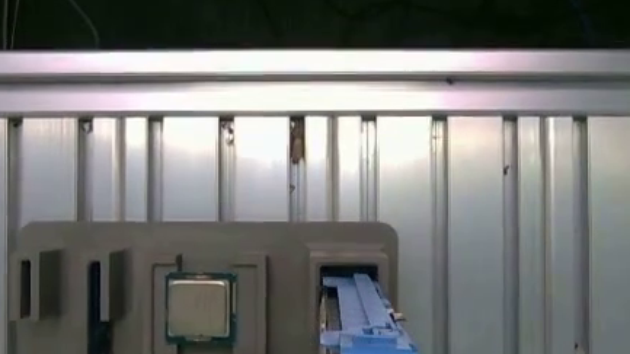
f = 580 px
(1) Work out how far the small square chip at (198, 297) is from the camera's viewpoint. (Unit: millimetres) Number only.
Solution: 301
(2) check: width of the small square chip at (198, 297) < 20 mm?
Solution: no
